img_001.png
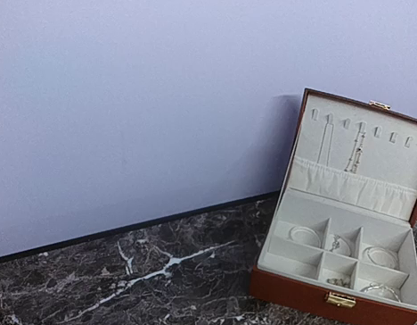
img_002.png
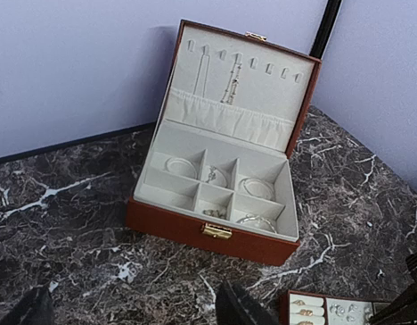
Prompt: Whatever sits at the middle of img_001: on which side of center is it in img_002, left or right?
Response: Left

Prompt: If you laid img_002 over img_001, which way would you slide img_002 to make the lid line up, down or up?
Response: Down

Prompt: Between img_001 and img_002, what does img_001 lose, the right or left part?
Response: Right

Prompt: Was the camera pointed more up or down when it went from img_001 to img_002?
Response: Down

